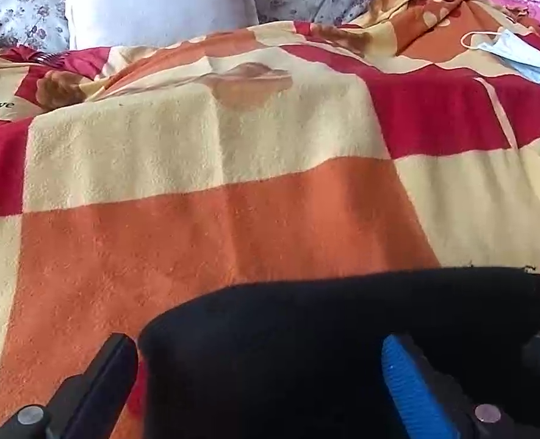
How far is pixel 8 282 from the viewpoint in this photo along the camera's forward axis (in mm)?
180

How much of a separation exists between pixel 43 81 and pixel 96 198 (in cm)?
48.7

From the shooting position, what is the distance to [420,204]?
22.3cm

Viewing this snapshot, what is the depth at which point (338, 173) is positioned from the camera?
0.222 metres

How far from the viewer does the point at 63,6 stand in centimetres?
63.5

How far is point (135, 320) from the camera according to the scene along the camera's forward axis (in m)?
0.171

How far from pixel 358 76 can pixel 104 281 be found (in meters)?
0.218

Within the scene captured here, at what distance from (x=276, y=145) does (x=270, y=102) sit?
0.030m

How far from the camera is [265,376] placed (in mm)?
102

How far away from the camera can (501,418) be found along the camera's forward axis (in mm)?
63

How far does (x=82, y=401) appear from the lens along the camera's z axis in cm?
7.1

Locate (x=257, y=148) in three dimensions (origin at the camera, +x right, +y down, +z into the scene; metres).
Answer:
(-0.008, -0.044, 0.232)

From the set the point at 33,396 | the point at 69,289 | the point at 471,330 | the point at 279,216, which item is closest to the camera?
the point at 471,330

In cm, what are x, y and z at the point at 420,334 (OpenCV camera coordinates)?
(4.9, 3.7, 11.1)

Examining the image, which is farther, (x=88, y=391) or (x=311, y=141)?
(x=311, y=141)

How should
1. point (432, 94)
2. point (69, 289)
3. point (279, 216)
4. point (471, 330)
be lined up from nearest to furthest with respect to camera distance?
1. point (471, 330)
2. point (69, 289)
3. point (279, 216)
4. point (432, 94)

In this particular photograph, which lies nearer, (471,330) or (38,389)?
(471,330)

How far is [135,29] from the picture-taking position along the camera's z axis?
1.926ft

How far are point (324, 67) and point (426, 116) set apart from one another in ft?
0.333

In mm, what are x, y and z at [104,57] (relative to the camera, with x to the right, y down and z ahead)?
(-284, -285, 567)

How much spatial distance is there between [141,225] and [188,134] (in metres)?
0.065

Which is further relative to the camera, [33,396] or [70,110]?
[70,110]

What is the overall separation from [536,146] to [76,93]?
642mm
